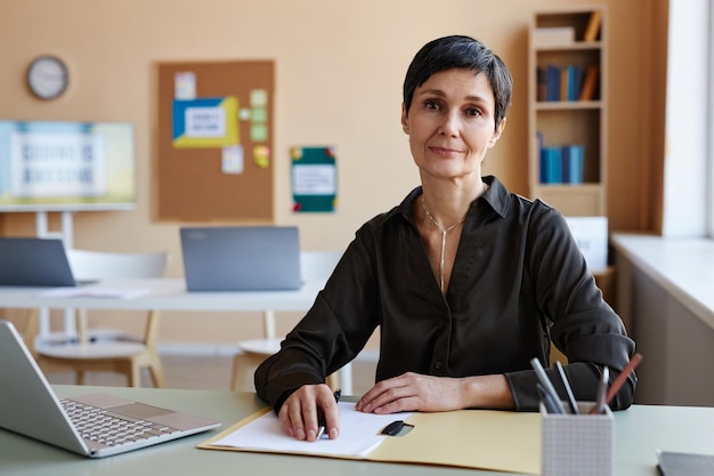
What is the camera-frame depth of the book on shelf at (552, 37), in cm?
516.4
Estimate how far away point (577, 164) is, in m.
5.199
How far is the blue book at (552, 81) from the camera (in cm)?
522.3
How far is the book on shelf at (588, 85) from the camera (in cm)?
518.8
